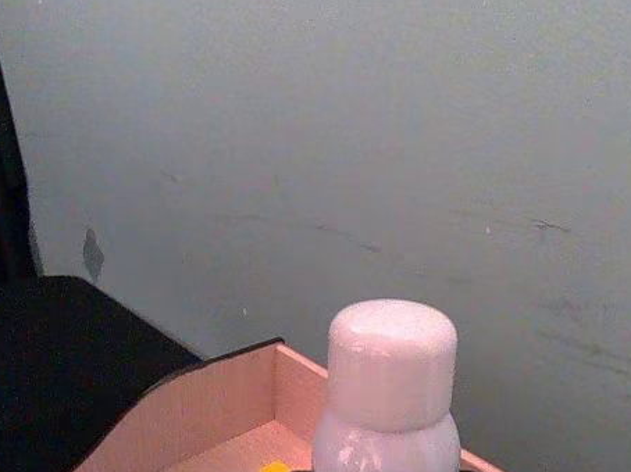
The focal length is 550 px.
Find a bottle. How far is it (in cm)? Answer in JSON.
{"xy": [385, 440], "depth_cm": 13.2}
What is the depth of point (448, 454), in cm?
13.9
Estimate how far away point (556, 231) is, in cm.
28.7
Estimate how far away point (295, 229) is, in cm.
43.2
